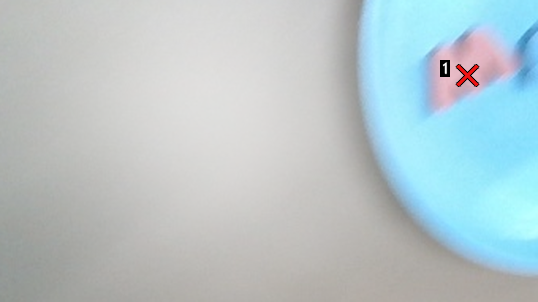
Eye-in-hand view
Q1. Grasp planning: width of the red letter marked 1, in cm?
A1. Approx. 2.2 centimeters.

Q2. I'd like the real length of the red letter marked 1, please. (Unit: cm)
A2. Approx. 3.4 centimeters.

